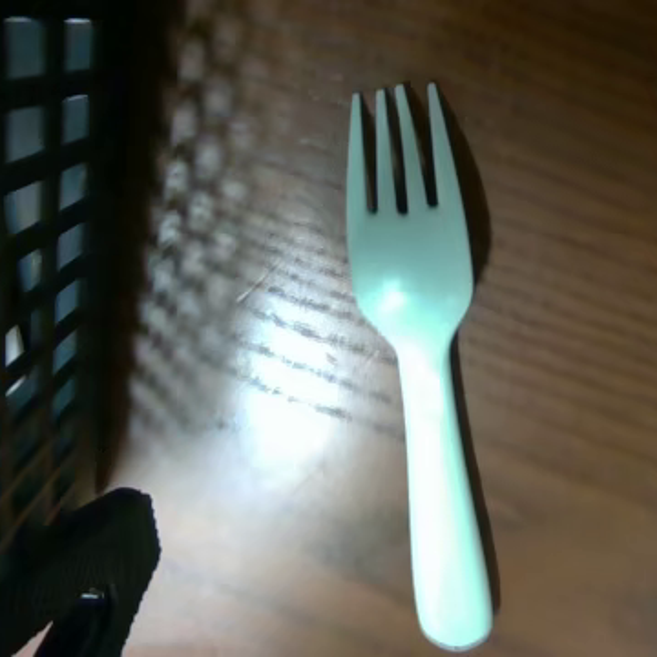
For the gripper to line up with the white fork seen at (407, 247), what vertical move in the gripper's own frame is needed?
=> up: 35 millimeters
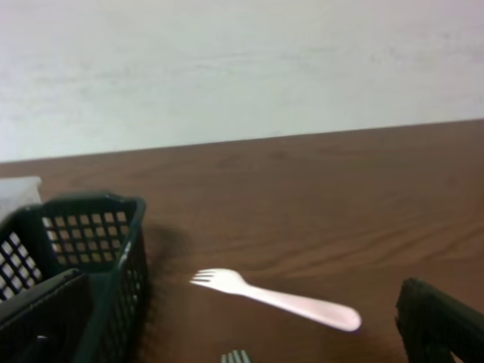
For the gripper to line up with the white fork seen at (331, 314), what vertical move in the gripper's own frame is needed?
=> down: 152 millimeters
